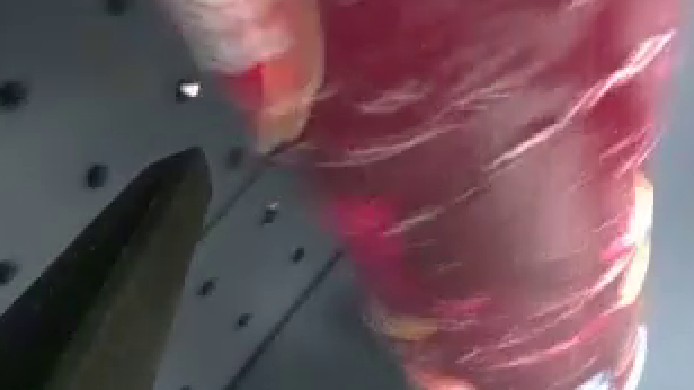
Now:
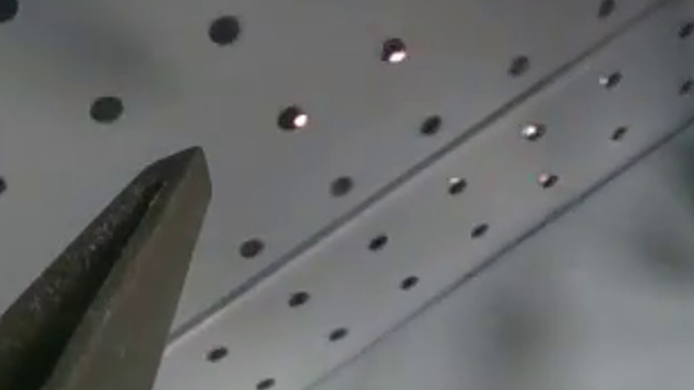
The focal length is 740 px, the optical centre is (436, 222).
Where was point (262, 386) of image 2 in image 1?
out of view
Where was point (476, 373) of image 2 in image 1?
out of view
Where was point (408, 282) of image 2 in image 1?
out of view
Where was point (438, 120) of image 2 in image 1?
out of view
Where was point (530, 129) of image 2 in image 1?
hidden
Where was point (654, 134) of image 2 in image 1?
[282, 305]
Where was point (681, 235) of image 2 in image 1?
out of view
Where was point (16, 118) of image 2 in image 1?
out of view
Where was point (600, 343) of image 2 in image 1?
out of view
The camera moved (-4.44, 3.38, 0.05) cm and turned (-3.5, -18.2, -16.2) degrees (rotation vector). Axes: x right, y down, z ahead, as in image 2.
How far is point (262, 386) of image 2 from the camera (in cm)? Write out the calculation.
In image 1: out of view, so can't triangulate
Depth ≈ 20.9 cm
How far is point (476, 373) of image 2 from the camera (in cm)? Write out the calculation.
In image 1: out of view, so can't triangulate
Depth ≈ 20.9 cm
